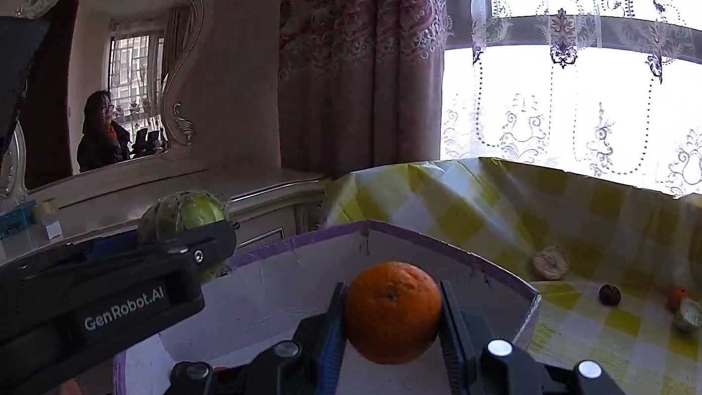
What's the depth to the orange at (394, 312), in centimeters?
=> ~9.5 centimeters.
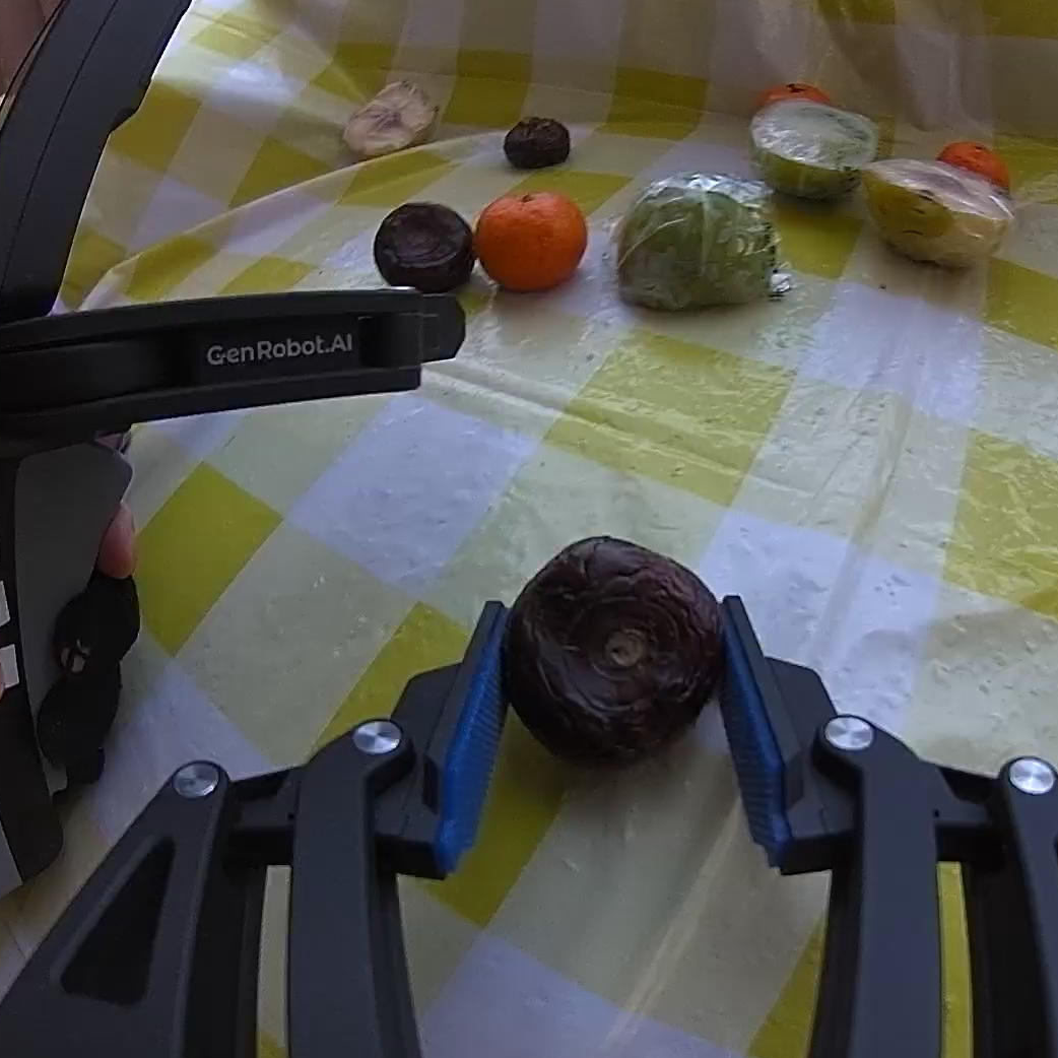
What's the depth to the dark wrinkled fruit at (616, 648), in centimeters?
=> ~10.5 centimeters.
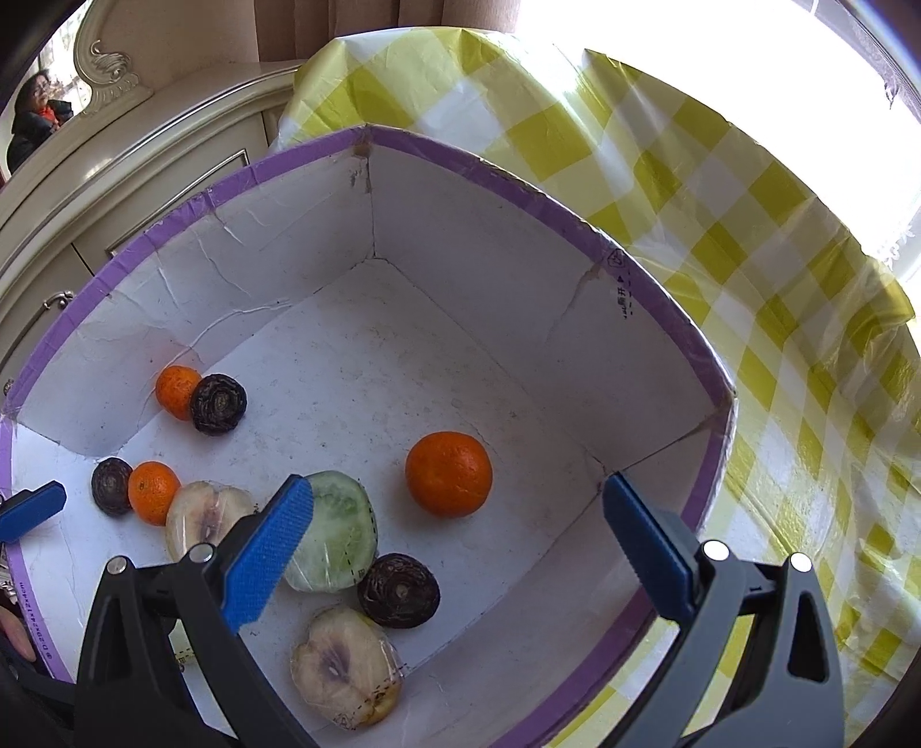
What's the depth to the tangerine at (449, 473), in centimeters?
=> ~16.3 centimeters.
